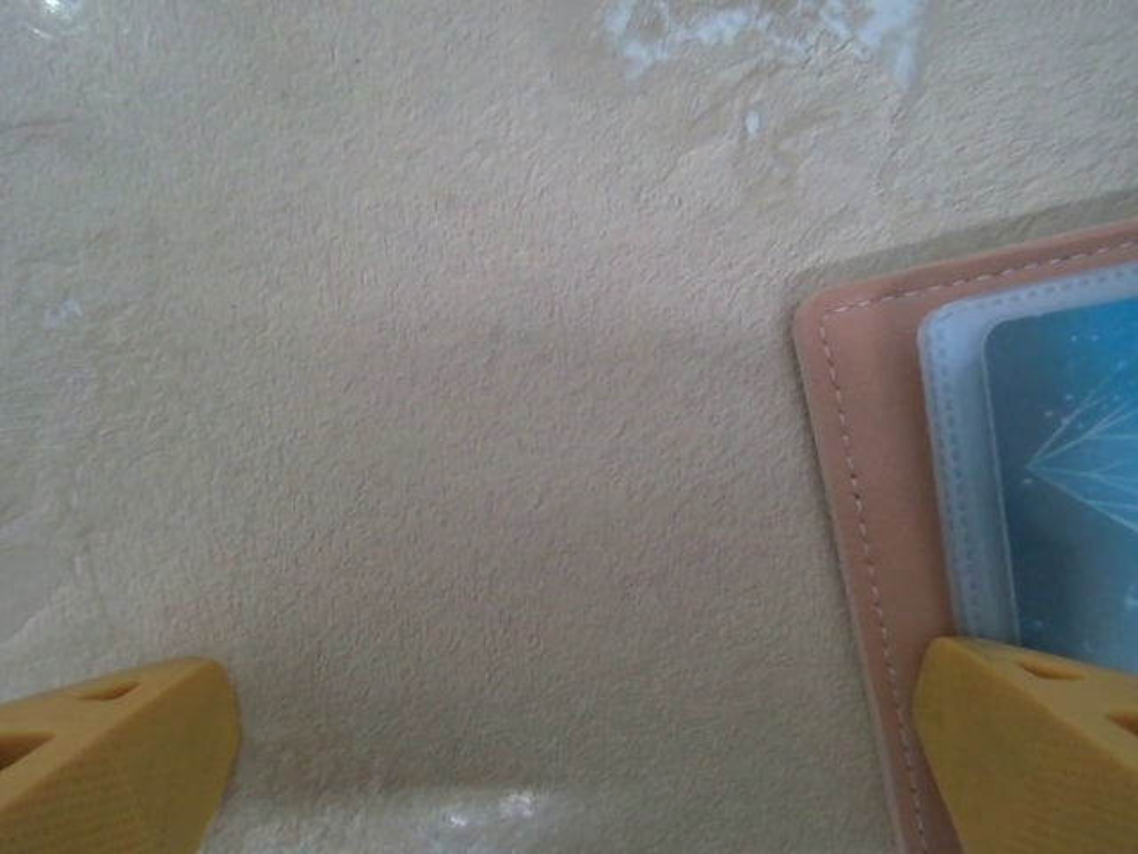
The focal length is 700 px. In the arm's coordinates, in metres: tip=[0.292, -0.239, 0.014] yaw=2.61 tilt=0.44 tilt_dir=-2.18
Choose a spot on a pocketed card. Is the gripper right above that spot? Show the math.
Pocketed card: at (1060, 369)
Where the gripper would land: (567, 671)
Gap right in the image ≈ 0.060 m
Gap up in the image ≈ 0.041 m
Image right, in the arm's axes = (cos(yaw), sin(yaw)) = (cos(2.61), sin(2.61)) = (-0.862, 0.507)
Image up, in the arm's axes = (-sin(yaw), cos(yaw)) = (-0.507, -0.862)
Move = gap right × image right + gap up × image up = 0.060 × (-0.862, 0.507) + 0.041 × (-0.507, -0.862) = (-0.073, -0.005) m
New position = tip + move = (0.292, -0.239) + (-0.073, -0.005) = (0.219, -0.244) m
Length of the move = √((-0.073)² + (-0.005)²) = 0.073 m
Lined up (within 0.02 m)? 0.073 ≥ 0.02, so no
